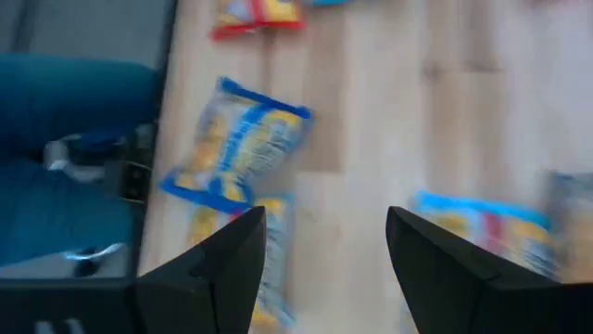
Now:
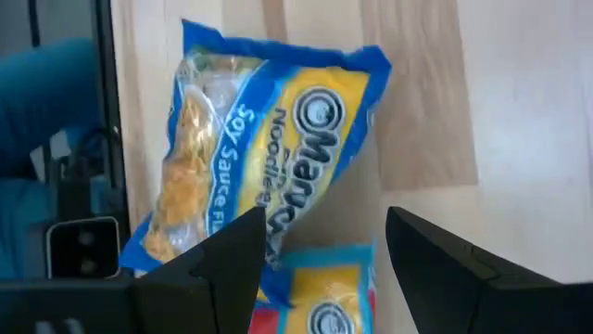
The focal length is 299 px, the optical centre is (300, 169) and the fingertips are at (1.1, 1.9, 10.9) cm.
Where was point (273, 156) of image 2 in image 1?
[256, 143]
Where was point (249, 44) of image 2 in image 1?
[253, 94]
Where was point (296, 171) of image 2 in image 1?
[266, 151]
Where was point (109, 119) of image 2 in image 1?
[157, 115]
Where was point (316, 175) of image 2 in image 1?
[274, 154]
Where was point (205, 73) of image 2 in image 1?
[228, 103]
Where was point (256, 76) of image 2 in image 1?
[253, 108]
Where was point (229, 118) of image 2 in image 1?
[237, 123]
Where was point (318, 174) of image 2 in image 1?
[275, 154]
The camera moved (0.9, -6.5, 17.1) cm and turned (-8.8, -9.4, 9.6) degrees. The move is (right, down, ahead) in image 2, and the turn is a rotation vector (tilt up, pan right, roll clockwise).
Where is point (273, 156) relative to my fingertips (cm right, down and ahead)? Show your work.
Match in image 1: (256, 143)
Lens distortion: small
Without the rotation = (256, 143) rotated by (8.8, 9.4, -9.6) degrees = (297, 100)
Shift in y = 100 - 156 = -56 px
Pixels from centre = 100 - 169 = -69 px
Depth = (focal length * move down - pixels from centre * move ahead) / shift = (299 * (-6.5) - (-69) * 17.1) / (-56) = (-1943.5 - (-1179.9)) / (-56) = -763.6 / (-56) = 13.6 cm
Right of the camera = (x - centre x) * depth / focal length = (273 - 300) * 13.6 / 299 = -1.2 cm
Down from the camera = (y - centre y) * depth / focal length = (156 - 169) * 13.6 / 299 = -0.6 cm
Offset = (right, down, depth) - fingertips = (-1.2, -0.6, 13.6) - (1.1, 1.9, 10.9) = (-2.3, -2.5, 2.7) cm
Is that point where the fingertips would close? no
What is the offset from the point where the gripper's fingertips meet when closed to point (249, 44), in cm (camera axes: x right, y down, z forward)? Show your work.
Match in image 1: (253, 94)
Lens distortion: small
Without the rotation = (253, 94) rotated by (8.8, 9.4, -9.6) degrees = (285, 50)
Shift in x = 285 - 249 = 36 px
Pixels from centre = 285 - 300 = -15 px
Depth = (focal length * move right - pixels from centre * move ahead) / shift = (299 * 0.9 - (-15) * 17.1) / 36 = (269.1 - (-256.5)) / 36 = 525.6 / 36 = 14.6 cm
Right of the camera = (x - centre x) * depth / focal length = (249 - 300) * 14.6 / 299 = -2.5 cm
Down from the camera = (y - centre y) * depth / focal length = (44 - 169) * 14.6 / 299 = -6.1 cm
Offset = (right, down, depth) - fingertips = (-2.5, -6.1, 14.6) - (1.1, 1.9, 10.9) = (-3.6, -8.0, 3.7) cm
Is that point where the fingertips would close? no
